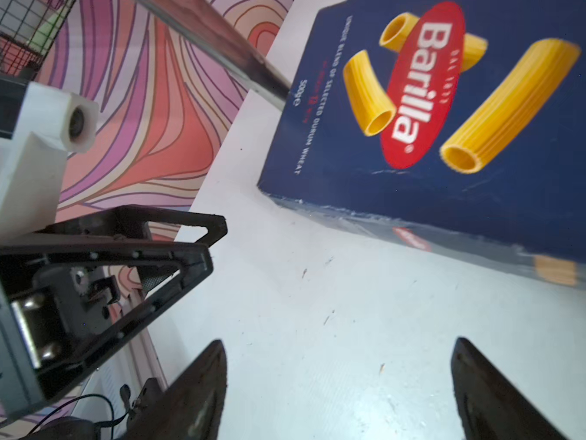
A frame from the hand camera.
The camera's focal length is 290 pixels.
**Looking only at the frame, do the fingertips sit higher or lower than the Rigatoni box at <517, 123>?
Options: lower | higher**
lower

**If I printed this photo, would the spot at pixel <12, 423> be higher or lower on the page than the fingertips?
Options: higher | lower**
lower

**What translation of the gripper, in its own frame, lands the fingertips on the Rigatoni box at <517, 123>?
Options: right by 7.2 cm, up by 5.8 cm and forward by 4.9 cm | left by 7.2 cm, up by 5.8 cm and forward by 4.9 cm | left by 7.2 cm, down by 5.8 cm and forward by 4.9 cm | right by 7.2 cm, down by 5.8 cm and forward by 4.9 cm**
right by 7.2 cm, up by 5.8 cm and forward by 4.9 cm

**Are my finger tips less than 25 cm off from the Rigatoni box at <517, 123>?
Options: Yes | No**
Yes

